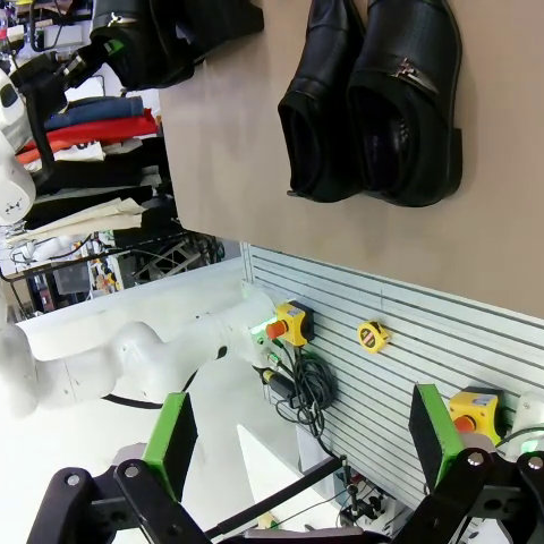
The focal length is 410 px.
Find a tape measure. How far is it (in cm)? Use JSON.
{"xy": [375, 337], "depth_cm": 74.6}
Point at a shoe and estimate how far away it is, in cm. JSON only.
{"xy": [402, 85], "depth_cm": 31.8}
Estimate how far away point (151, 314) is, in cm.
194.8
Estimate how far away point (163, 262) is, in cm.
340.9
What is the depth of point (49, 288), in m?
3.325
